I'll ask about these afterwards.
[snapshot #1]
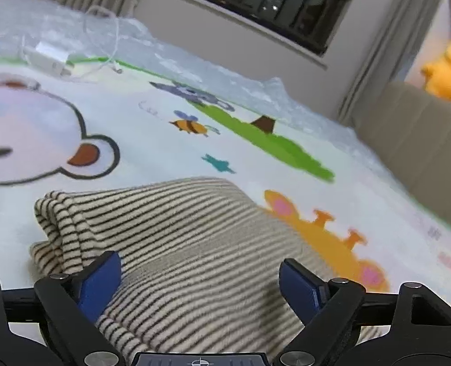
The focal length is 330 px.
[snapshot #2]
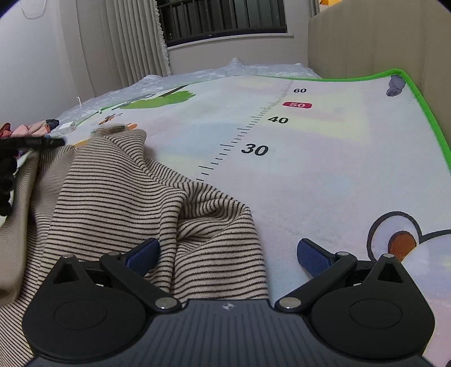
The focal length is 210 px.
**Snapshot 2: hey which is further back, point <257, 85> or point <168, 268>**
I think point <257, 85>.

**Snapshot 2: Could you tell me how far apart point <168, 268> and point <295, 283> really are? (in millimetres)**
79 mm or so.

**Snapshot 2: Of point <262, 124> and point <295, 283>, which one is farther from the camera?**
Point <262, 124> is farther.

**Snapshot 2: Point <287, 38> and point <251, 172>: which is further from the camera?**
It would be point <287, 38>.

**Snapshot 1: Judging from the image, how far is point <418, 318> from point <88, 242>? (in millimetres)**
Around 130 mm.

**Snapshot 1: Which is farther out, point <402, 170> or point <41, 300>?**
Point <402, 170> lies farther out.

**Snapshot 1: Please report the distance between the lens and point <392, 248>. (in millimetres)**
About 423 mm.

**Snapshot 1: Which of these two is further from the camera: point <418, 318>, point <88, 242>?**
Point <88, 242> is more distant.

